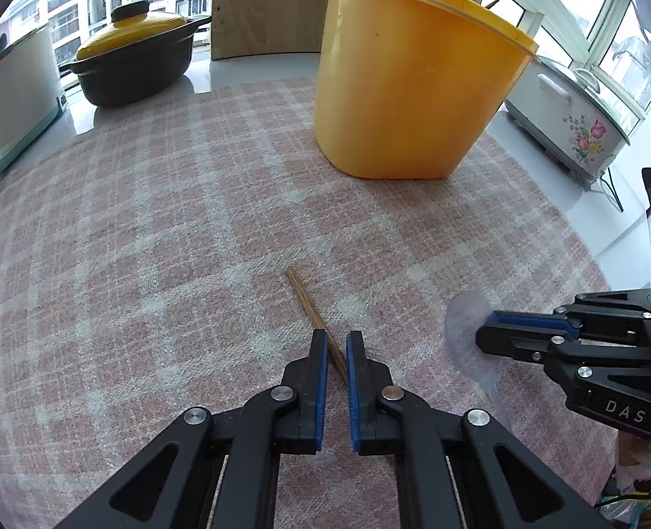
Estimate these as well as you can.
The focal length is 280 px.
Range to the point at (262, 236) (inches)? Answer in JSON.
=> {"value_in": 6.1}
Range to the point at (221, 419) (inches)? Answer in JSON.
=> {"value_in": 2.7}
Range to the point at (351, 113) (inches)? Answer in JSON.
=> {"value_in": 6.0}
Range to the point at (371, 185) (inches)? Answer in JSON.
=> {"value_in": 7.6}
Range to the point at (419, 55) (inches)? Answer in JSON.
=> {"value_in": 4.2}
Range to the point at (446, 61) (inches)? Answer in JSON.
=> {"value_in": 4.3}
How much distance lies between the point at (371, 185) and the point at (419, 55), point to point (inches)? Answer in JSON.
=> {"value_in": 4.0}
